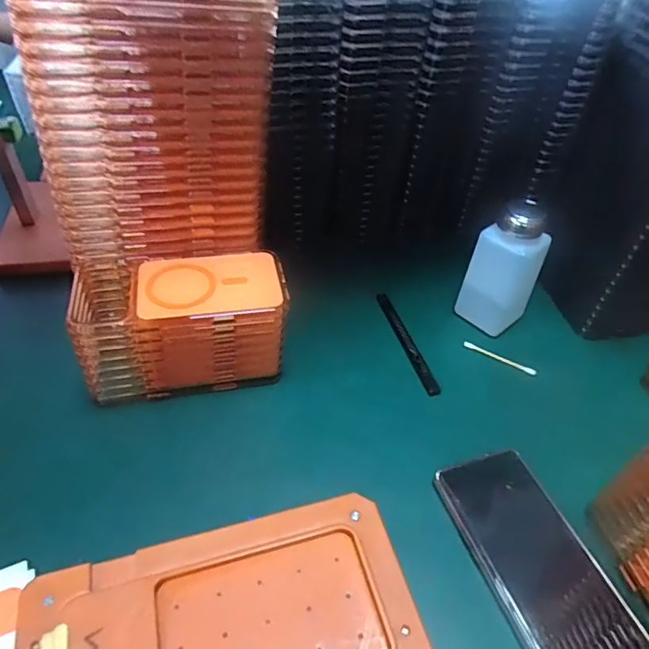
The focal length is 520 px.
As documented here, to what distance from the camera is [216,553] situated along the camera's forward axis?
0.956ft

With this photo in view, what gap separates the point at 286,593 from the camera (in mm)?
276

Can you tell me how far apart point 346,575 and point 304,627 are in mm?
34

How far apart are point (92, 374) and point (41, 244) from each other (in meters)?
0.302

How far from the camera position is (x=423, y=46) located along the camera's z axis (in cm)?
47.8

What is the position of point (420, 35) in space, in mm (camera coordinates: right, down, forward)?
(88, -265, 472)

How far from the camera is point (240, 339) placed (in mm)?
418

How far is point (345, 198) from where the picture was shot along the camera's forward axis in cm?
57.7

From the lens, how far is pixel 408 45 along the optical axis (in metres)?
0.476

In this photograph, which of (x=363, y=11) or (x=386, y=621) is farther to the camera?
(x=363, y=11)

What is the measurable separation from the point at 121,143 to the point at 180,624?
0.330m

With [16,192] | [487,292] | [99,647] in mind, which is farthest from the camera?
[16,192]

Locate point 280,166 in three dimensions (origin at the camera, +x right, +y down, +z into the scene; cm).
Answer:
(-4.4, -15.8, 51.5)

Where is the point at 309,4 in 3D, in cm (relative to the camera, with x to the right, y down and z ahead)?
(-1.2, -25.9, 41.6)

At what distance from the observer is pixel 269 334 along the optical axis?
1.406ft

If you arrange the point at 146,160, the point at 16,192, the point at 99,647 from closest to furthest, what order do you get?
the point at 99,647 < the point at 146,160 < the point at 16,192

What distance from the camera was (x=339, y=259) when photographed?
613 mm

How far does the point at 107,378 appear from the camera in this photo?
0.429 m

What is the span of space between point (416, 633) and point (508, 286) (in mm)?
322

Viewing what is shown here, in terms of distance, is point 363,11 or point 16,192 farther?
point 16,192

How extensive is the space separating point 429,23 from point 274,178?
0.198 metres
